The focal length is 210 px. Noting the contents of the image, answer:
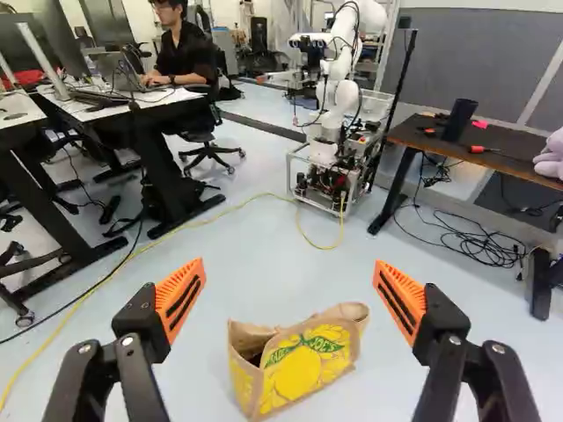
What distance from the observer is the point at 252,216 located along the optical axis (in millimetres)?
1535

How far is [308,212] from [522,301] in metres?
1.264

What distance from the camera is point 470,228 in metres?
1.445

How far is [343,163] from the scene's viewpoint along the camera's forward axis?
4.214ft

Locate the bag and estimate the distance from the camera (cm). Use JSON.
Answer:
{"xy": [303, 365], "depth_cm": 73.4}

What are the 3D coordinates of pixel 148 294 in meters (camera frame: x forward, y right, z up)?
(0.134, -0.091, -0.048)

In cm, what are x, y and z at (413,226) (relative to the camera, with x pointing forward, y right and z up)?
(146.1, 85.7, -4.4)

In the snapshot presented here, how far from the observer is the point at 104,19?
104.91 inches

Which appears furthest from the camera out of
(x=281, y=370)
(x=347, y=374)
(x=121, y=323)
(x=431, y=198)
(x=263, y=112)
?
(x=263, y=112)

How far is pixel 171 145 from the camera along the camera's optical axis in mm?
2485

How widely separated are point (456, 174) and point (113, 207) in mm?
2499

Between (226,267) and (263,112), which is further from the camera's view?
(263,112)

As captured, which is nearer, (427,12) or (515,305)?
(515,305)

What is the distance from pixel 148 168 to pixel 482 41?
188.6 cm

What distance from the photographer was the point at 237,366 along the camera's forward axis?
0.607 metres

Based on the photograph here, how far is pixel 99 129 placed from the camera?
3.037 ft

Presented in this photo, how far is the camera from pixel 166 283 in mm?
142

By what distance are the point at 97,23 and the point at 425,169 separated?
4.163m
